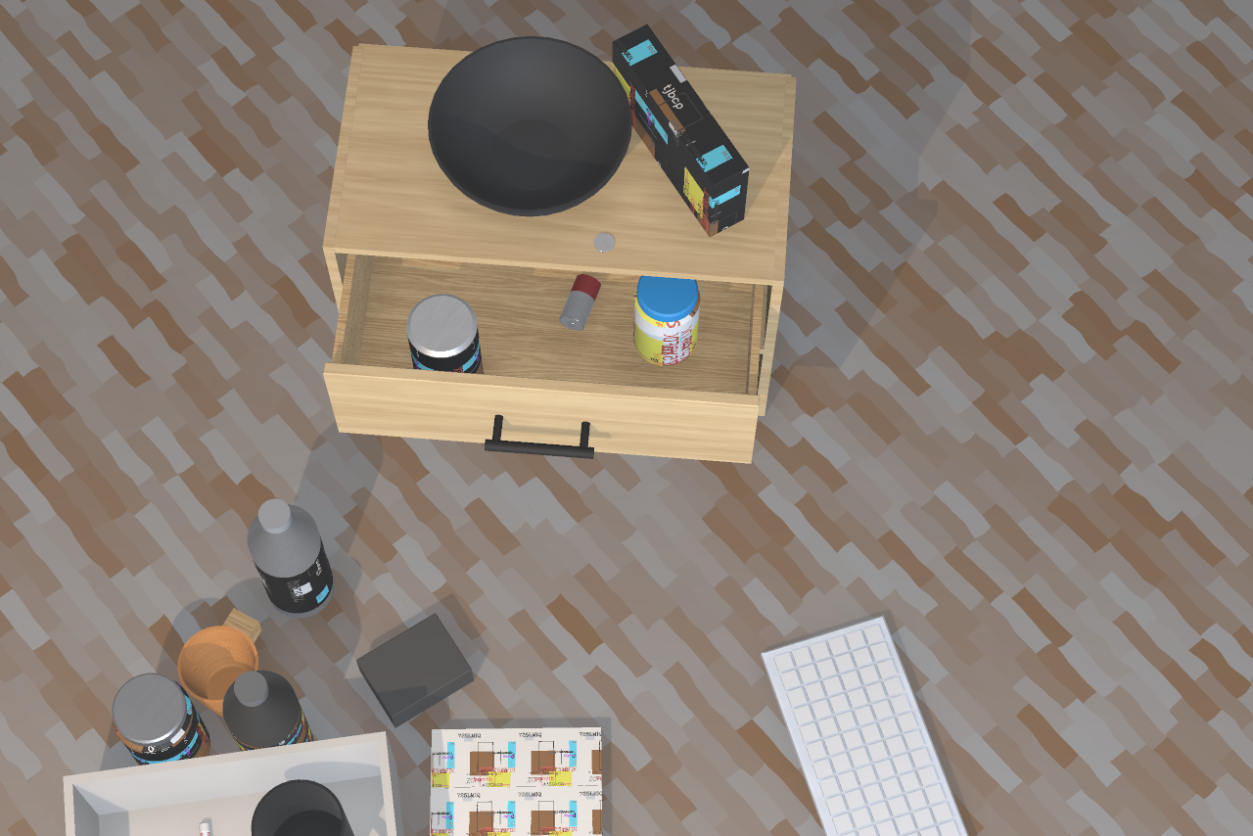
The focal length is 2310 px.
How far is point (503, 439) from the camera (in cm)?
222.3
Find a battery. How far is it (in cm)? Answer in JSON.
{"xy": [580, 301], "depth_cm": 226.9}
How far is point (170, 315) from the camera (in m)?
2.471
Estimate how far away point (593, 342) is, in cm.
228.0
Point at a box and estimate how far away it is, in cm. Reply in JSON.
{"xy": [415, 670], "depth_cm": 227.2}
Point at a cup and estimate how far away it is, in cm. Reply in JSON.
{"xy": [215, 664], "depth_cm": 229.3}
